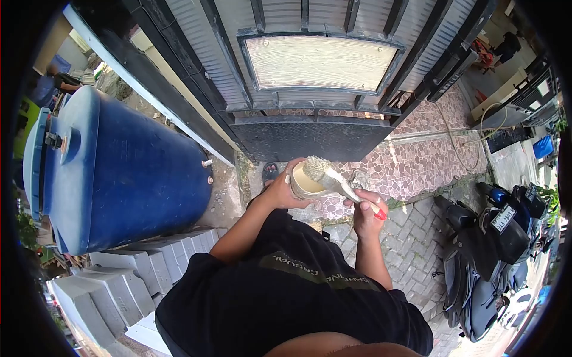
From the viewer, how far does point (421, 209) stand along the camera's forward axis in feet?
4.61

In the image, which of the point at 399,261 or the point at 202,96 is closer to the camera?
the point at 202,96

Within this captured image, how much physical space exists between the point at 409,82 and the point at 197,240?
137.7 cm

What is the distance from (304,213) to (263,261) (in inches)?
46.51

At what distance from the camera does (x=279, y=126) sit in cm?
79.4

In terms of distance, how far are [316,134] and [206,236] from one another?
1.01m

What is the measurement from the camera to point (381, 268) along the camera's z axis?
0.36 meters

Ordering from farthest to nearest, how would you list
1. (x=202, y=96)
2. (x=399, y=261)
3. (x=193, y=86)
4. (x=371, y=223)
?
1. (x=399, y=261)
2. (x=202, y=96)
3. (x=193, y=86)
4. (x=371, y=223)

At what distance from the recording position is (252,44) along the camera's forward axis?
1.152ft

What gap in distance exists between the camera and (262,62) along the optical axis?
0.42 meters

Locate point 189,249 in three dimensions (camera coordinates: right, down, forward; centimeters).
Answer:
(-62.3, 45.8, 90.6)

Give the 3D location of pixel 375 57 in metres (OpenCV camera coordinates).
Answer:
(0.217, -0.305, 0.371)

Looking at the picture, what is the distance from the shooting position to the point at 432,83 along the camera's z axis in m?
0.40

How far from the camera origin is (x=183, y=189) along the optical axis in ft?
3.13

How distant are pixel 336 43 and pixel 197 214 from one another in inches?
56.45

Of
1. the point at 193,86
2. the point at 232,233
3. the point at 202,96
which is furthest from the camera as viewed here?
the point at 202,96

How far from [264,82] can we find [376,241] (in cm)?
52.5

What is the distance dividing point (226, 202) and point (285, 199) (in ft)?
3.66

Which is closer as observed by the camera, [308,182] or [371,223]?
[371,223]

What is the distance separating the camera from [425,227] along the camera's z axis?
135.7 cm

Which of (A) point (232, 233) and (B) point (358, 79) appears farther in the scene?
(B) point (358, 79)

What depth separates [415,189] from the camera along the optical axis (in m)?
1.40

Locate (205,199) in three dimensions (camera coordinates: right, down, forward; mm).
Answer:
(-683, 202, 1315)
